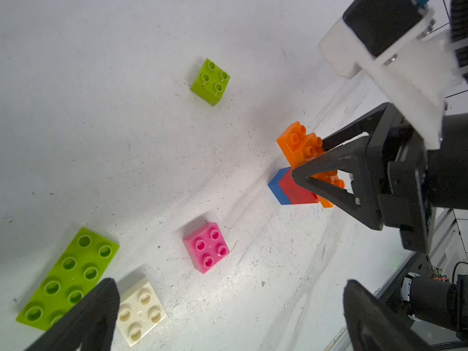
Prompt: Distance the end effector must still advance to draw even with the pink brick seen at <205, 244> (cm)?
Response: 8.4 centimeters

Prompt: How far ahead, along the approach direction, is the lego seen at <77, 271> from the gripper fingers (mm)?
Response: 48 millimeters

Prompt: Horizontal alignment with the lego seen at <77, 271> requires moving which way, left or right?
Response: Left

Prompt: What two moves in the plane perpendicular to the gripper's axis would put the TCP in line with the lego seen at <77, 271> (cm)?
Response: 11.3 centimeters to the left, 4.8 centimeters down

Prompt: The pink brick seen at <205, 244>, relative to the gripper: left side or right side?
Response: Left

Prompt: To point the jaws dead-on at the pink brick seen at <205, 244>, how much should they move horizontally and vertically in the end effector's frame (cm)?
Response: 2.4 centimeters to the left, 6.0 centimeters down

